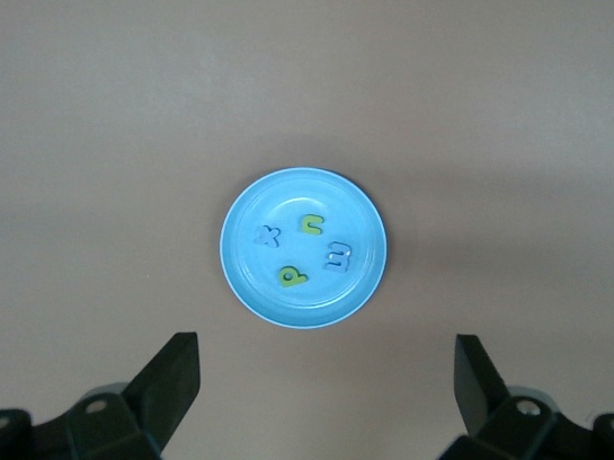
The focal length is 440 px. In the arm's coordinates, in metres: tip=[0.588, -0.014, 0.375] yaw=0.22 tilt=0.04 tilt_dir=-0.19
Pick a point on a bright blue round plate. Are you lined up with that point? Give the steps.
Bright blue round plate: pixel (303, 245)
Spot straight below the gripper: (333, 212)
Offset right in the picture ≈ -0.038 m
Offset up in the picture ≈ -0.041 m
Picture right, in the arm's axes = (cos(yaw), sin(yaw)) = (cos(0.22), sin(0.22)) = (0.976, 0.218)
Picture up, in the arm's axes = (-sin(yaw), cos(yaw)) = (-0.218, 0.976)
Move = offset right * picture right + offset up * picture up = -0.038 * (0.976, 0.218) + (-0.041) * (-0.218, 0.976) = (-0.028, -0.048) m
New position = tip + move = (0.588, -0.014) + (-0.028, -0.048) = (0.560, -0.062) m
Distance to move = sqrt((-0.028)^2 + (-0.048)^2) = 0.056 m
Lined up (within 0.02 m)? 0.056 >= 0.02, so no
